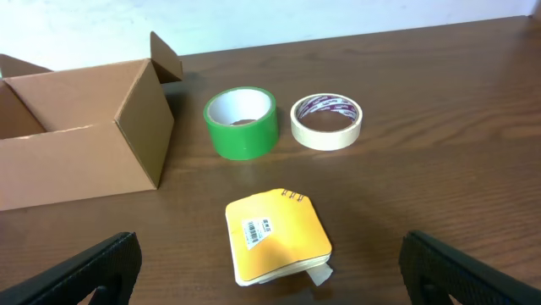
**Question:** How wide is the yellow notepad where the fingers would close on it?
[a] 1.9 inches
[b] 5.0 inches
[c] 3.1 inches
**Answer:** [c] 3.1 inches

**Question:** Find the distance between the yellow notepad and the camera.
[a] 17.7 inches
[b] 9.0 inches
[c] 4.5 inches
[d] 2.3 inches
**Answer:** [b] 9.0 inches

